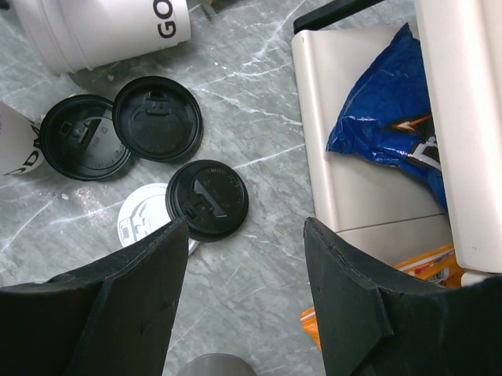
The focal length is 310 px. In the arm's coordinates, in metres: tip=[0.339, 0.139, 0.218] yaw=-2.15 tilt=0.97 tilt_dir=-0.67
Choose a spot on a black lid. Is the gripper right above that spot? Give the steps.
Black lid: at (158, 117)
Going straight down, the gripper lands at: (233, 219)
Error right in the picture ≈ -0.083 m
Error up in the picture ≈ 0.112 m
Picture right, in the arm's axes = (cos(yaw), sin(yaw)) = (cos(-2.15), sin(-2.15)) = (-0.547, -0.837)
Picture up, in the arm's axes = (-sin(yaw), cos(yaw)) = (0.837, -0.547)
Move = error right × picture right + error up × picture up = -0.083 × (-0.547, -0.837) + 0.112 × (0.837, -0.547) = (0.139, 0.008) m
Goal = tip + move = (0.339, 0.139) + (0.139, 0.008) = (0.478, 0.147) m
Length of the move = √(0.139² + 0.008²) = 0.139 m
Lined up (within 0.02 m)? 0.139 ≥ 0.02, so no
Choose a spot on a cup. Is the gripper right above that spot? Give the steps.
Cup: at (21, 157)
Going straight down, the gripper lands at: (233, 219)
Error right in the picture ≈ -0.203 m
Error up in the picture ≈ 0.060 m
Picture right, in the arm's axes = (cos(yaw), sin(yaw)) = (cos(-2.15), sin(-2.15)) = (-0.547, -0.837)
Picture up, in the arm's axes = (-sin(yaw), cos(yaw)) = (0.837, -0.547)
Move = error right × picture right + error up × picture up = -0.203 × (-0.547, -0.837) + 0.060 × (0.837, -0.547) = (0.161, 0.137) m
Goal = tip + move = (0.339, 0.139) + (0.161, 0.137) = (0.500, 0.276) m
Length of the move = √(0.161² + 0.137²) = 0.211 m
Lined up (within 0.02 m)? 0.211 ≥ 0.02, so no
